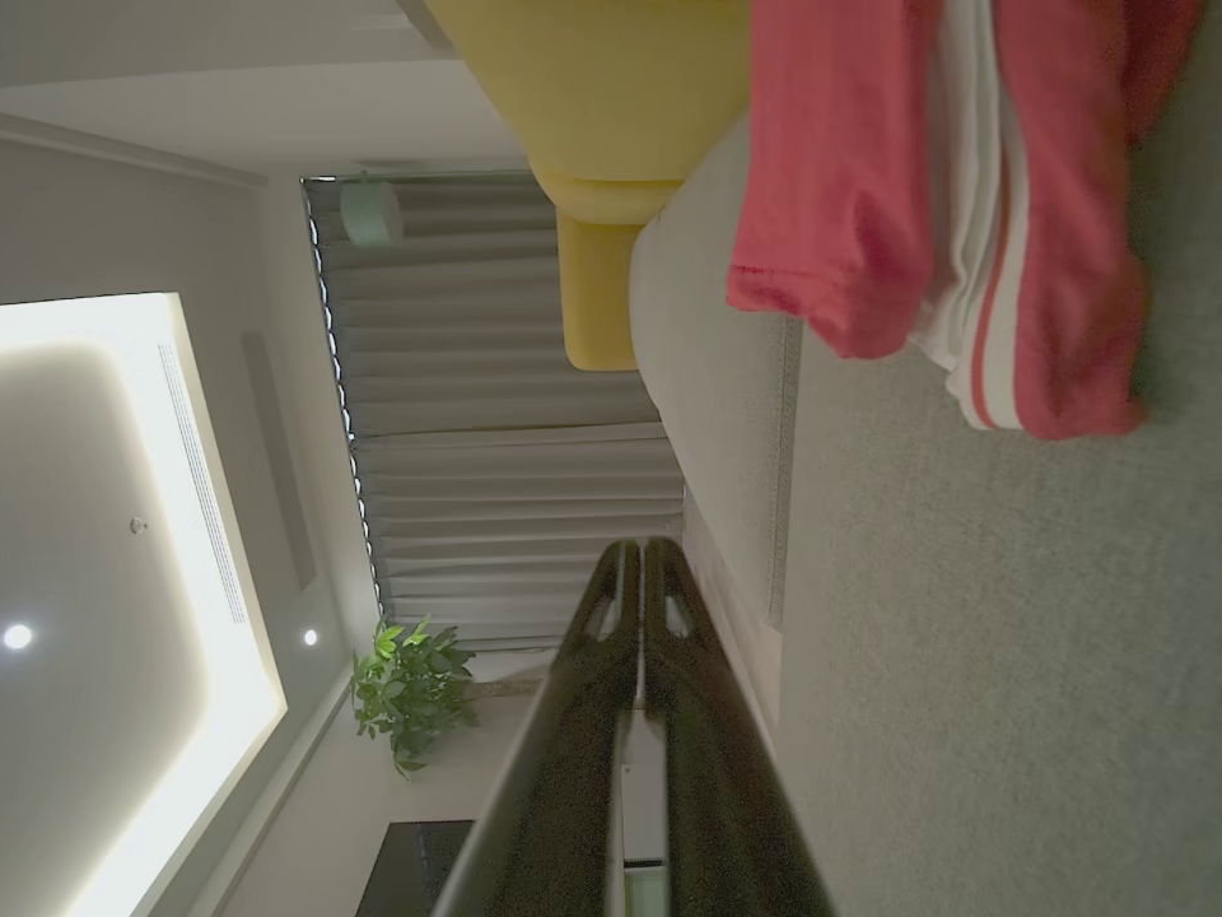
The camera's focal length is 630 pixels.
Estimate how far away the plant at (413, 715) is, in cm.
340.2
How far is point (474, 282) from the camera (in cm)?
351.4
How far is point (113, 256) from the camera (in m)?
2.36
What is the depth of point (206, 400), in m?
2.93
